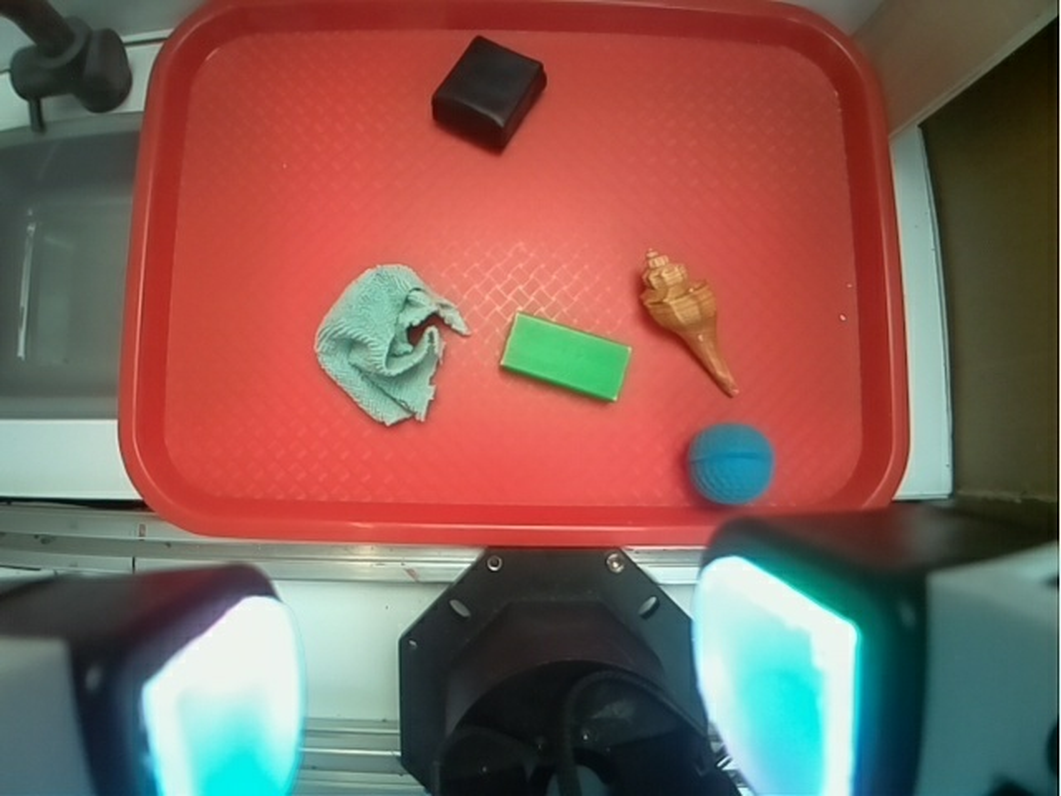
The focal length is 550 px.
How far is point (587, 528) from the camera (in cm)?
27.1
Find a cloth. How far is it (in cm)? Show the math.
Position in the image: (387, 342)
Opposite edges: (348, 395), (436, 293)
Size in pixels = sqrt((436 - 348)**2 + (395 - 293)**2) = 135 px
Actual size ~ 6.8 cm
Distance from the camera = focal length * actual size / size in pixels = 550 * 6.8 / 135 = 27.7 cm
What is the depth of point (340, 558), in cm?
28.2
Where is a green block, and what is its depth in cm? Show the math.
Position in the image: (566, 355)
Opposite edges: (508, 339), (623, 376)
Size in pixels = sqrt((623 - 508)**2 + (376 - 339)**2) = 121 px
Actual size ~ 6.0 cm
Distance from the camera = focal length * actual size / size in pixels = 550 * 6.0 / 121 = 27.3 cm
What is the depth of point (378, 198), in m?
0.292
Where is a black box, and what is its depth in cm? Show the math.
Position in the image: (489, 88)
Opposite edges: (460, 134), (514, 53)
Size in pixels = sqrt((514 - 460)**2 + (134 - 53)**2) = 97 px
Actual size ~ 5.0 cm
Distance from the camera = focal length * actual size / size in pixels = 550 * 5.0 / 97 = 28.4 cm
